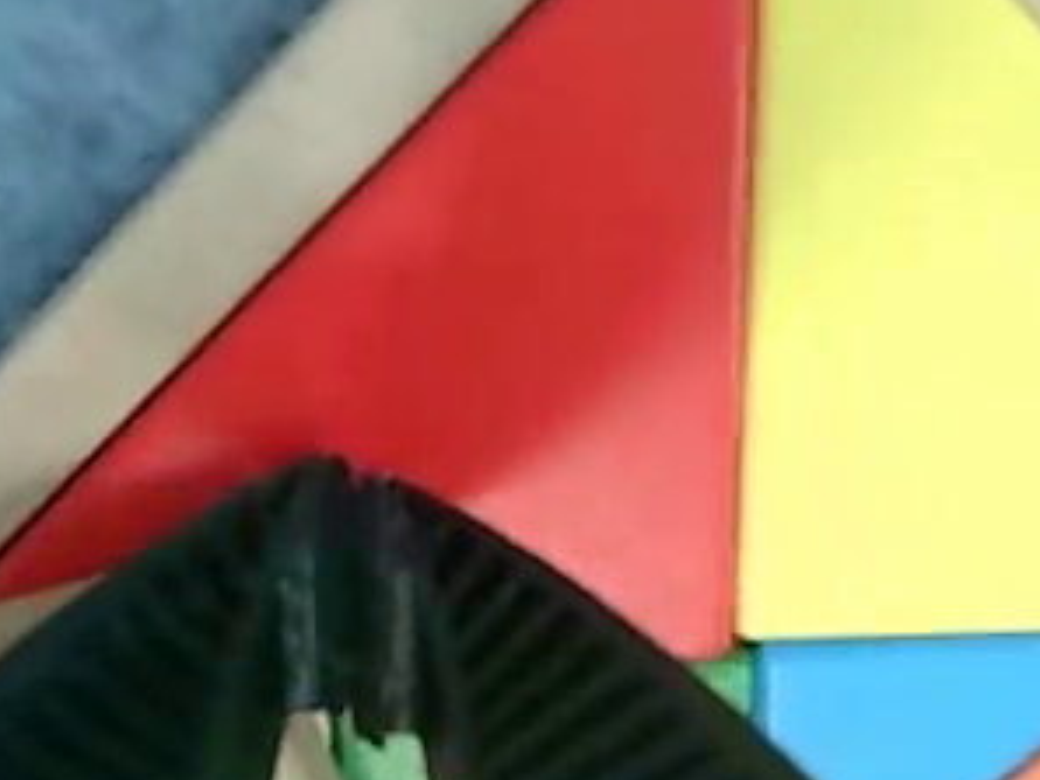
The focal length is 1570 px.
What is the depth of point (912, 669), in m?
0.130
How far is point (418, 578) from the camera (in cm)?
11.0
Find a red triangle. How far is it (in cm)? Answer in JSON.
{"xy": [509, 316], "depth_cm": 11.9}
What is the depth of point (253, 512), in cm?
11.4
